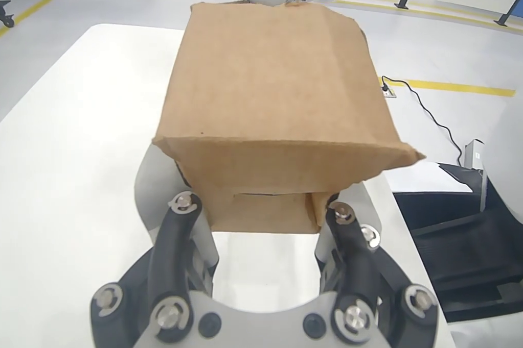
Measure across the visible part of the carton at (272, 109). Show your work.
Physical size: about 9.5 cm
Edges: (199, 3), (331, 194)
Size in the image = sqrt((331 - 199)^2 + (194 - 3)^2) = 232 px
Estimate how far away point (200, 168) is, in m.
0.081
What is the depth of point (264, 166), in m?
0.079
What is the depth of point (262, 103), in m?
0.074
